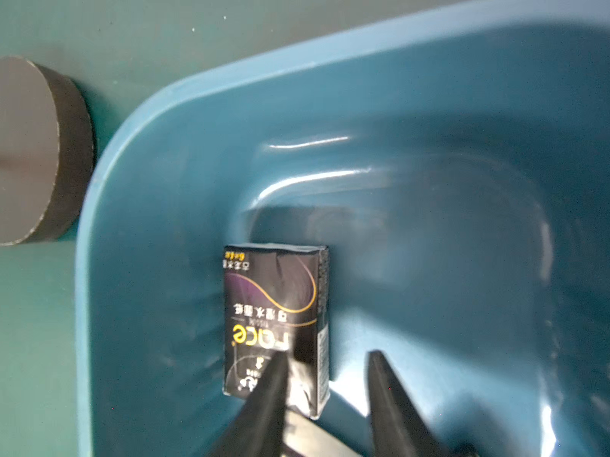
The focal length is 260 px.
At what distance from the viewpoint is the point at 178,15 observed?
0.528 feet

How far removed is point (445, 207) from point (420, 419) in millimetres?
72

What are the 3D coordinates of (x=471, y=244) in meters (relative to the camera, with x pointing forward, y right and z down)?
(0.100, 0.067, 0.006)

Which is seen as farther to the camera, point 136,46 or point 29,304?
point 29,304

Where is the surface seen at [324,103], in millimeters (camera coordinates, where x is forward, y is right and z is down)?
(77, 6, -35)

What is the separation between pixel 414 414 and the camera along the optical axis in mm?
66

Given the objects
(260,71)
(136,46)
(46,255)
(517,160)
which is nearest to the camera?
(260,71)

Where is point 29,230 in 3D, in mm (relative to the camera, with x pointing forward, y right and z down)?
(179, -182, 1)

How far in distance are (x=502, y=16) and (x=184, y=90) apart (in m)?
0.07

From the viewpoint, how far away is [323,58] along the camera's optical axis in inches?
2.35

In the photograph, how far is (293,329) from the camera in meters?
0.10

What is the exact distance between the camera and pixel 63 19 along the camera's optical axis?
7.77 inches

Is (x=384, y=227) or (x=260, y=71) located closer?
(x=260, y=71)

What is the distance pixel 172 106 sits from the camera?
0.235 ft

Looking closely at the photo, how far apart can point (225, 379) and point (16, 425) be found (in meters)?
0.24

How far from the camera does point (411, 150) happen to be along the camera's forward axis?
0.10 m

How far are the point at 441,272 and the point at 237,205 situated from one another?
97mm

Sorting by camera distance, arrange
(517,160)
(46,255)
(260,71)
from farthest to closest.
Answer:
(46,255), (517,160), (260,71)

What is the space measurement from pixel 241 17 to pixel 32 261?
23.3 centimetres

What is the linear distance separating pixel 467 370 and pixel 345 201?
0.08m

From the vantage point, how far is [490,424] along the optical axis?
0.318 ft

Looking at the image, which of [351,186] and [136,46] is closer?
[351,186]

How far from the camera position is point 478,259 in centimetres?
9.9
